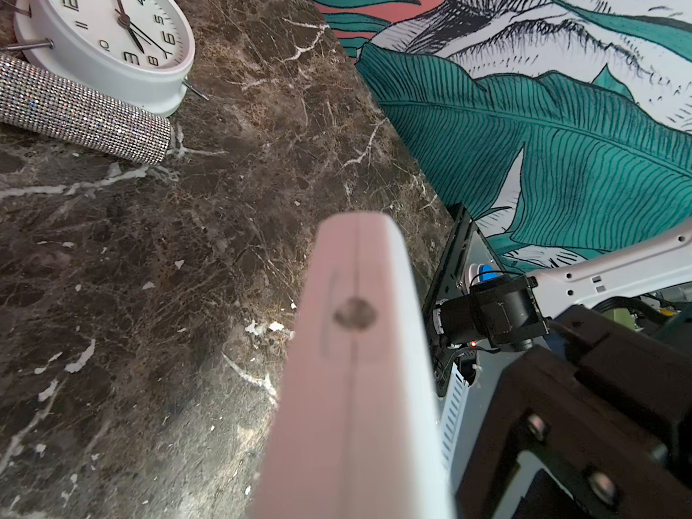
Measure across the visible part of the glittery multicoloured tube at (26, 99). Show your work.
True span ≈ 3.8 cm
Opposite edges: (16, 126), (39, 68)
Span in the image = √((39 − 16)² + (126 − 68)²) = 62 px
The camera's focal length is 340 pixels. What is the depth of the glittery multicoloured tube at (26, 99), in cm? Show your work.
Distance from the camera = focal length × true span ÷ span in the image = 340 × 3.8 ÷ 62 = 20.8 cm
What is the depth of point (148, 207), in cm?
27.4
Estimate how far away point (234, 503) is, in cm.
24.9
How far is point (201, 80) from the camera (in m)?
0.354
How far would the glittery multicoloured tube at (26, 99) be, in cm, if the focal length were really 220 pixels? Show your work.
Distance from the camera = focal length × true span ÷ span in the image = 220 × 3.8 ÷ 62 = 13.5 cm
